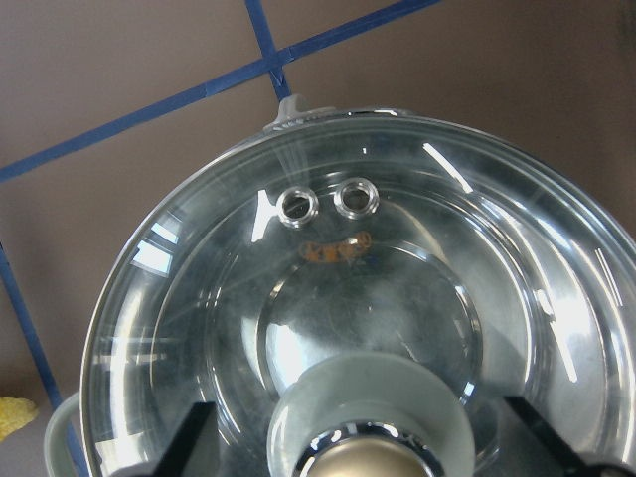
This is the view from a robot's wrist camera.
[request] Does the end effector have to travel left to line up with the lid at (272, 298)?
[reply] yes
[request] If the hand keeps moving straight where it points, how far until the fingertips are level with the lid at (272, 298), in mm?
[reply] about 111mm
